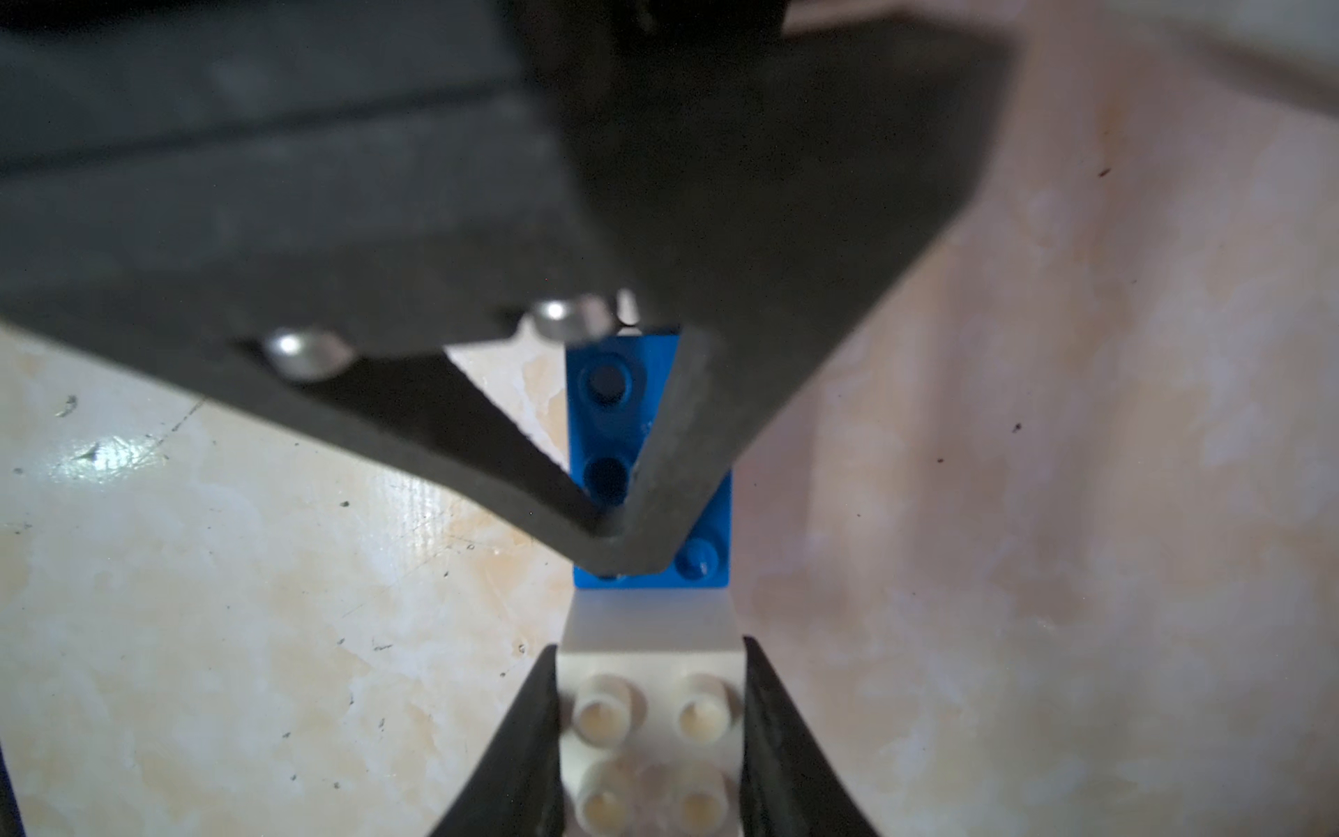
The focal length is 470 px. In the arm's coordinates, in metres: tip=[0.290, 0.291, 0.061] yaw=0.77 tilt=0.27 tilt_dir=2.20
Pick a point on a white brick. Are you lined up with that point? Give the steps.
White brick: pixel (648, 724)
Where the gripper would land: (657, 673)
Offset right in the picture ≈ -0.001 m
Offset up in the picture ≈ 0.003 m
Picture right, in the arm's axes = (cos(yaw), sin(yaw)) = (cos(0.77), sin(0.77)) = (0.718, 0.696)
Picture up, in the arm's axes = (-sin(yaw), cos(yaw)) = (-0.696, 0.718)
Move = offset right × picture right + offset up × picture up = -0.001 × (0.718, 0.696) + 0.003 × (-0.696, 0.718) = (-0.003, 0.001) m
Target = tip + move = (0.290, 0.291) + (-0.003, 0.001) = (0.287, 0.292) m
Distance to move = √((-0.003)² + 0.001²) = 0.003 m
Lined up (within 0.02 m)? 0.003 < 0.02, so yes
